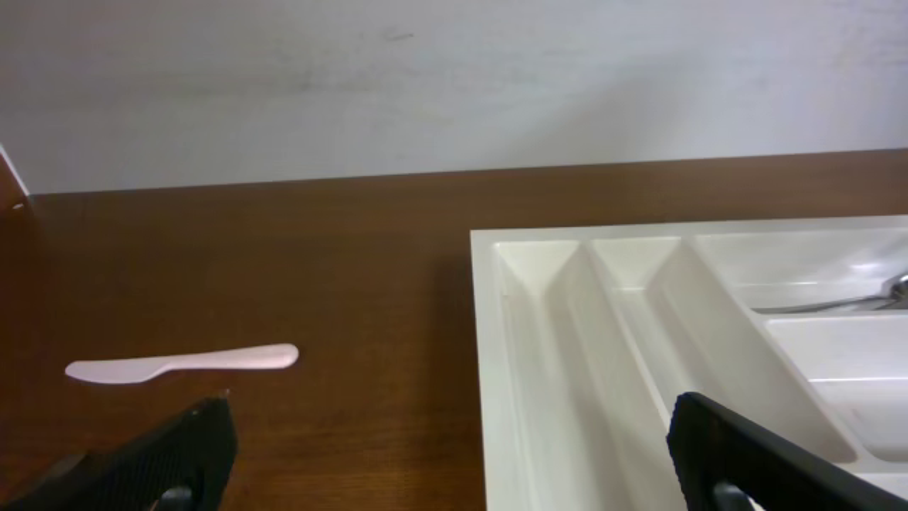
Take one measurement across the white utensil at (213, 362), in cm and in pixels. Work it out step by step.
Actual size: about 17.0 cm
Endpoints: (69, 375), (296, 355)
Size in pixels = sqrt((296 - 69)^2 + (375 - 355)^2) = 228 px
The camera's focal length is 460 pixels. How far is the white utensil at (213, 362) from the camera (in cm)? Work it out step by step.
Depth = focal length * actual size / size in pixels = 460 * 17.0 / 228 = 34.3 cm
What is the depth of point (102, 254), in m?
0.479
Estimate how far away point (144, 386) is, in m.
0.326
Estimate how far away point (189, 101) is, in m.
0.558
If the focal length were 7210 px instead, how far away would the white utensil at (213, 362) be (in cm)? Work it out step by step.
Depth = focal length * actual size / size in pixels = 7210 * 17.0 / 228 = 537.6 cm
